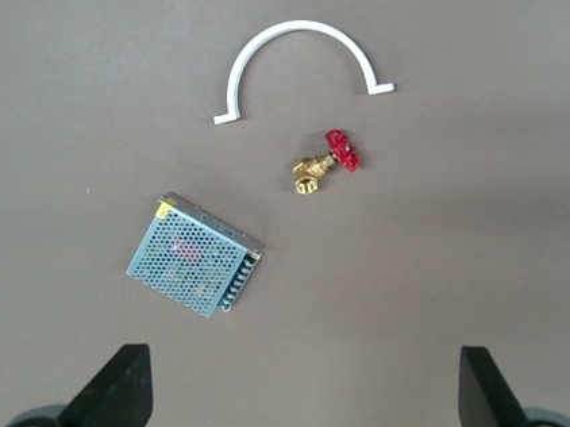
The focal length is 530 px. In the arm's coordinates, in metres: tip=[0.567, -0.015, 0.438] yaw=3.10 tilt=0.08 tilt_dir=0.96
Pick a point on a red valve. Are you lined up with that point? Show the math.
Red valve: pixel (343, 152)
Spot straight below the gripper: (345, 172)
Gap right in the image: about 0.000 m
Gap up in the image: about 0.028 m
Image right, in the arm's axes = (cos(yaw), sin(yaw)) = (cos(3.10), sin(3.10)) = (-0.999, 0.042)
Image up, in the arm's axes = (-sin(yaw), cos(yaw)) = (-0.042, -0.999)
Move = gap right * image right + gap up * image up = 0.000 * (-0.999, 0.042) + 0.028 * (-0.042, -0.999) = (-0.001, -0.028) m
New position = tip + move = (0.567, -0.015) + (-0.001, -0.028) = (0.566, -0.043) m
Length of the move = sqrt((-0.001)^2 + (-0.028)^2) = 0.028 m
Lined up (within 0.02 m)? 0.028 >= 0.02, so no
